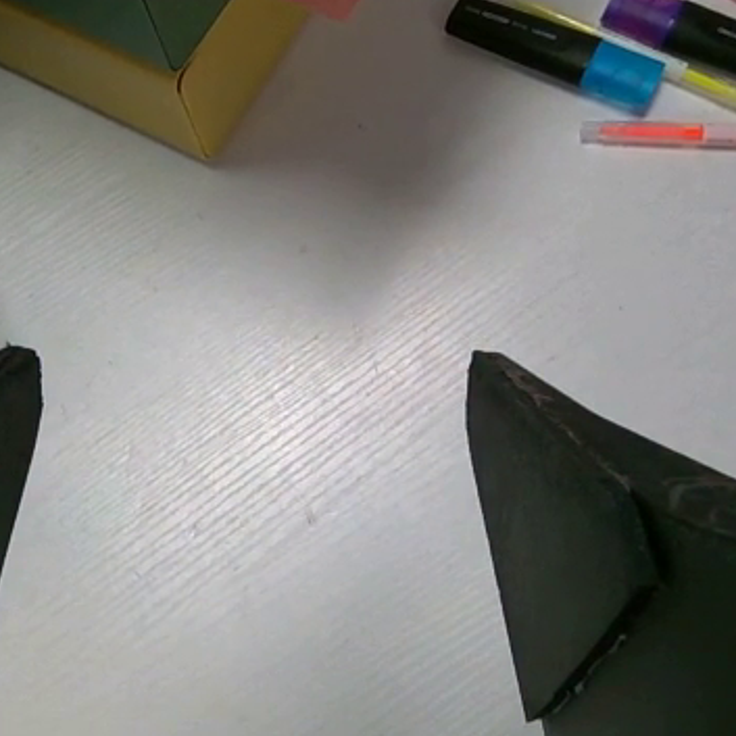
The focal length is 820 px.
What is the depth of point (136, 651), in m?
0.333
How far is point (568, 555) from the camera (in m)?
0.095
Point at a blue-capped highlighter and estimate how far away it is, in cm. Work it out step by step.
Position in the image: (611, 71)
Edges: (453, 11), (655, 91)
Apparent size = sqrt((655 - 453)^2 + (91 - 11)^2) = 217 px
True size ≈ 10.4 cm
Depth = focal length * true size / apparent size = 820 * 10.4 / 217 = 39.3 cm
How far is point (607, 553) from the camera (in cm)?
8.4
